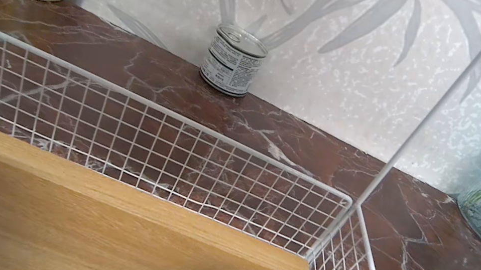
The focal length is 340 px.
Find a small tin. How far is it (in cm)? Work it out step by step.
Location: (237, 52)
Edge pixels: (209, 48), (255, 73)
Size in pixels = sqrt((255 - 209)**2 + (73 - 48)**2) = 52 px
Physical size ~ 6.7 cm
Depth = focal length * physical size / size in pixels = 340 * 6.7 / 52 = 43.8 cm
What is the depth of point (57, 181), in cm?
23.3
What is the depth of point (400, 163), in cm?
59.0
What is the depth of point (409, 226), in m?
0.436
